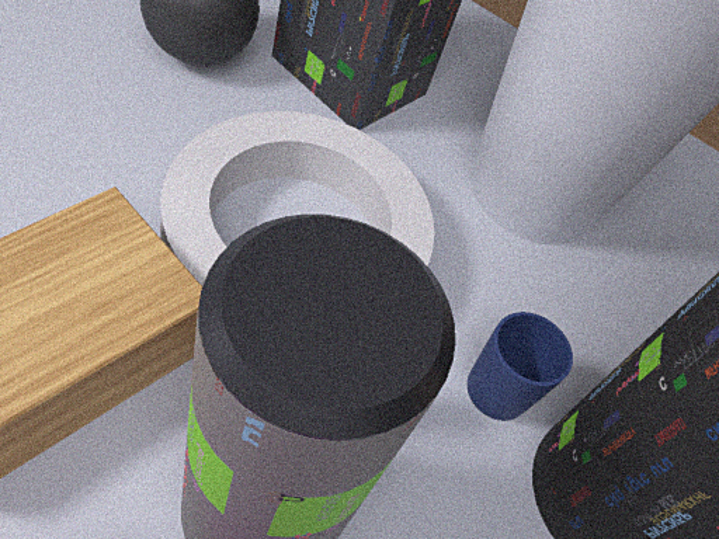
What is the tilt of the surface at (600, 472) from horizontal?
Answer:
90°.
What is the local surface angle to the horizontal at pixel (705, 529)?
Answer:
90°.
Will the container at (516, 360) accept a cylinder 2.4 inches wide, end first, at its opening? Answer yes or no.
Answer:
No.
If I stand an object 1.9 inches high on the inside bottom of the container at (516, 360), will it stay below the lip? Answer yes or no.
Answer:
No.
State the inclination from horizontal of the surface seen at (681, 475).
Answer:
90°.
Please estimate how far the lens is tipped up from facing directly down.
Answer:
38°.
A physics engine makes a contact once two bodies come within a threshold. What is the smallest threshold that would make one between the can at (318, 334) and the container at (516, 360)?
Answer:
2.6 inches.
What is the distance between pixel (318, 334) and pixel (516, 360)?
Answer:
7.0 inches.
